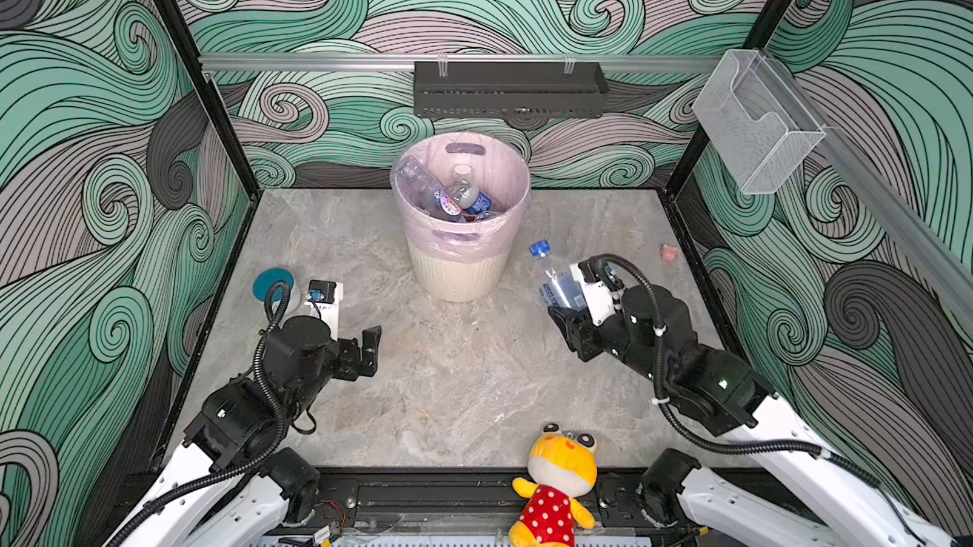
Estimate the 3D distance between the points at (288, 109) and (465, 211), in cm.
51.7
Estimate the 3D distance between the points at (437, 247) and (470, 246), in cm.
6.5
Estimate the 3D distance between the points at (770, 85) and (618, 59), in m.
0.29
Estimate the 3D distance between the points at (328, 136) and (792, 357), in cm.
113.1
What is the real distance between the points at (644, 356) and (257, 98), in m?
0.98
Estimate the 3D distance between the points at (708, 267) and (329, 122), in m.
1.03
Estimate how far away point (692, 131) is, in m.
1.13
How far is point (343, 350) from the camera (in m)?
0.62
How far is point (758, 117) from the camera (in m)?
0.80
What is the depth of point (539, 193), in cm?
123.5
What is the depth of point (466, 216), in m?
0.93
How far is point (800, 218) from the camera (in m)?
0.84
